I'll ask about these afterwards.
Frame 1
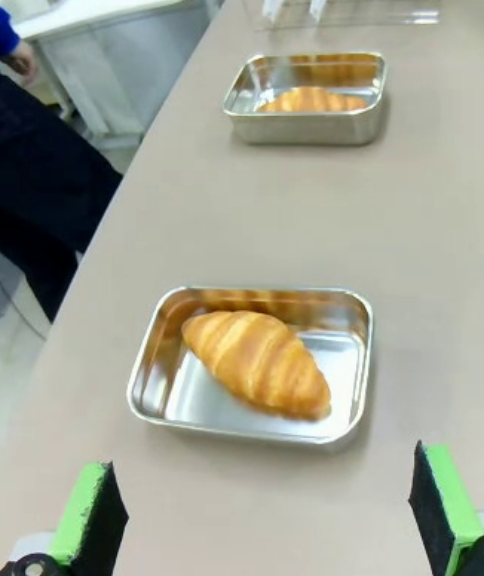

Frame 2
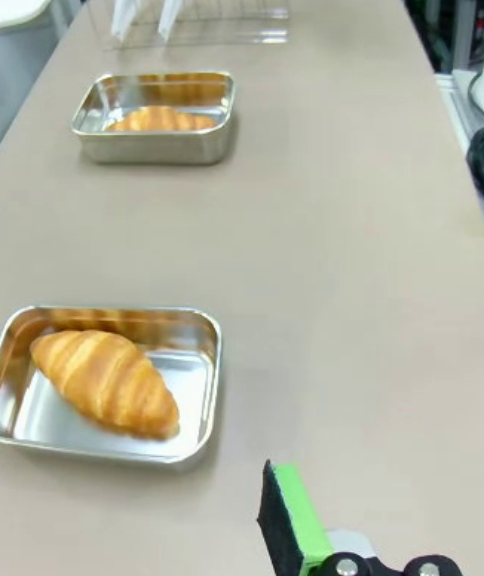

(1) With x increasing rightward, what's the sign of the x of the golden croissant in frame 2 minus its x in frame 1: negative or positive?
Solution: negative
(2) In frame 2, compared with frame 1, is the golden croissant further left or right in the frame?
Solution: left
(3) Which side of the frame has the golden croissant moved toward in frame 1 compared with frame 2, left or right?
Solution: right
